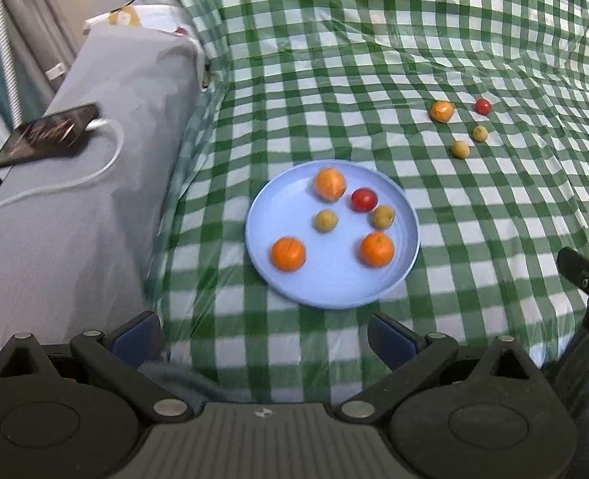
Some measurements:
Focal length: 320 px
[INFO] the surface at (390, 385) depth estimate: 2.7 inches.
[INFO] camera-to-surface at (530, 173) distance: 15.9 inches.
[INFO] viewer distance to the surface at (472, 39): 21.1 inches.
